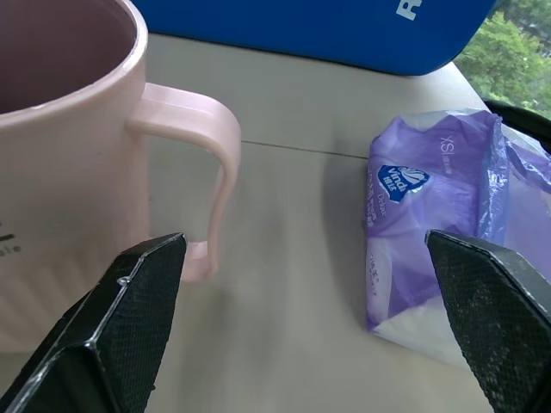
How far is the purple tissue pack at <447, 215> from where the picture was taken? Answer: about 15.2 centimeters
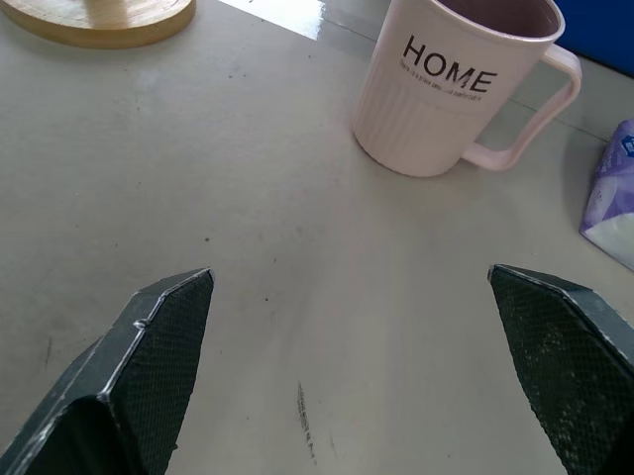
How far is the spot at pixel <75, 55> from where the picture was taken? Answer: about 23.0 centimeters
